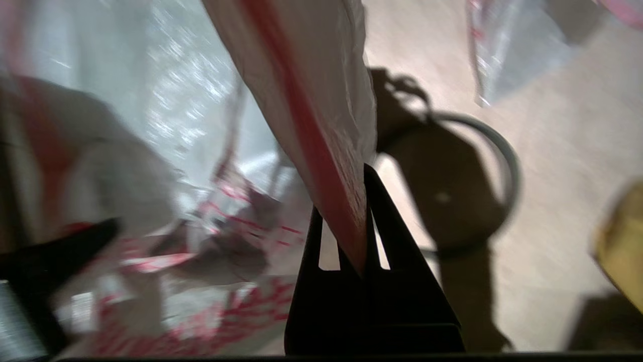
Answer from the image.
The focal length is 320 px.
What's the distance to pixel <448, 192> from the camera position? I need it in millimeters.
549
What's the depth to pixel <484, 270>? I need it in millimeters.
583
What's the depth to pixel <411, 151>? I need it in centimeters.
53.5
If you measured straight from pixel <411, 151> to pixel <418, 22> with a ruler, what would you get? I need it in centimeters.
19.5
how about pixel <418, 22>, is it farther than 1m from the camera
no
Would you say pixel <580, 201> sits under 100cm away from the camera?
yes
